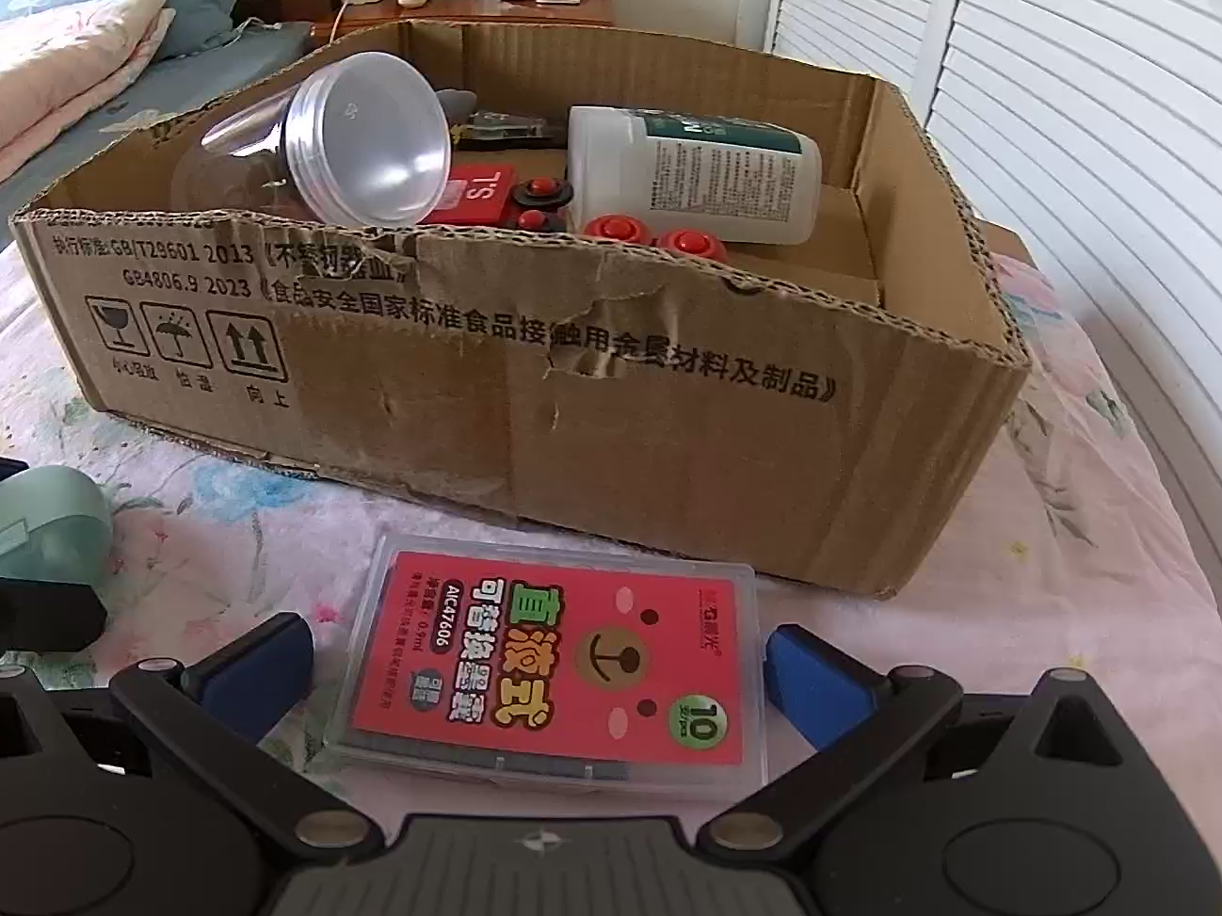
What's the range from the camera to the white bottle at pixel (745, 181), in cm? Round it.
Around 21 cm.
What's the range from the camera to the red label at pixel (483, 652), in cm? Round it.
Around 14 cm.
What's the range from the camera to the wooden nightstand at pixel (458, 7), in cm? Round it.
Around 95 cm.
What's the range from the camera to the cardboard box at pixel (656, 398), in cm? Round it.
Around 13 cm.
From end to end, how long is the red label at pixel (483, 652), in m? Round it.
That's around 0.08 m.
